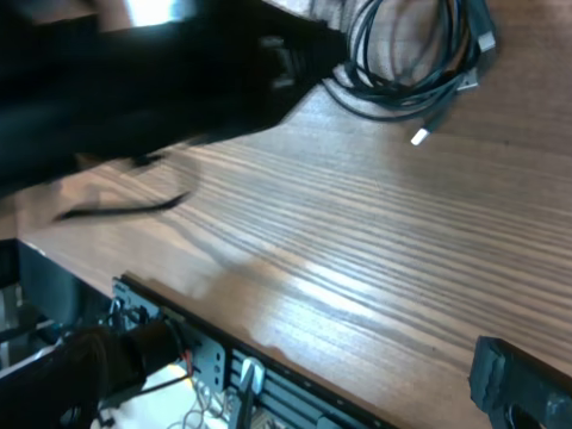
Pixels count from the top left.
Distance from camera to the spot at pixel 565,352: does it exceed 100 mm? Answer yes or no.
yes
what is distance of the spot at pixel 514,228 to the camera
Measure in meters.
Maybe 0.273 m.
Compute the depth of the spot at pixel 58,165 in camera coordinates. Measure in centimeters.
Looks like 15.4 cm.
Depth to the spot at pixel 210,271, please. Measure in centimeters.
It's 47.7 cm away.
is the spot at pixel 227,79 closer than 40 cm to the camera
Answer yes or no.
yes
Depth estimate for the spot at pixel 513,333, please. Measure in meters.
It's about 0.285 m away.
